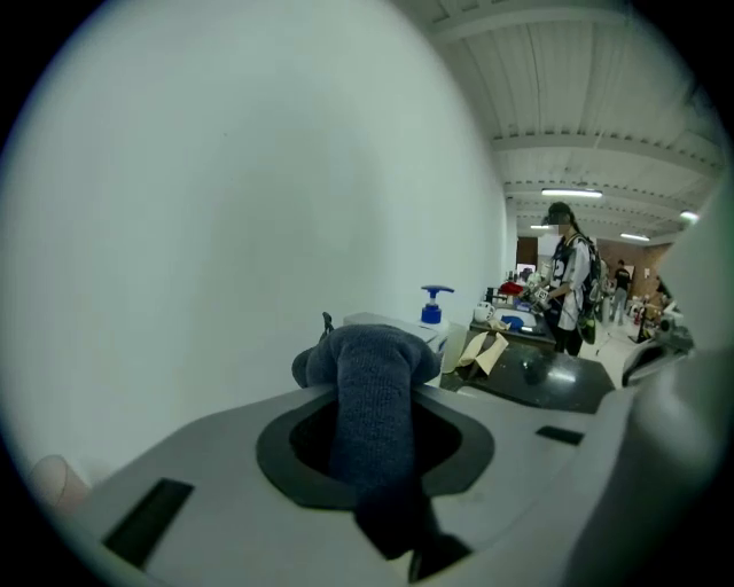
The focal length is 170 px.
**Question:** Looking at this photo, what's the depth of the point at (286, 218)? Say it as you would aloud.
**Answer:** seventeen centimetres

**Question:** I'm trying to figure out if the point at (479, 359) or the point at (235, 312) is closer to the camera. Which?
**Answer:** the point at (235, 312)

**Question:** the depth at the point at (420, 159)? Say it as you would aloud.
**Answer:** thirty-six centimetres

**Question:** Which one's nearer, the point at (478, 268) or the point at (270, 282)?
**Answer:** the point at (270, 282)

**Question:** From the camera, how far is the point at (334, 233)? Say it as you would aloud.
**Answer:** twenty-two centimetres

**Question:** distance from the point at (420, 159) to the point at (334, 233)? Say it as you would aloud.
**Answer:** thirty-four centimetres

**Question:** Let me check the distance from the point at (270, 282) to the point at (235, 312). Say it as you would aloud.
**Answer:** five centimetres

**Question:** How far is the point at (479, 359) located from the point at (286, 218)? Say it as you would aloud.
**Answer:** forty-six centimetres

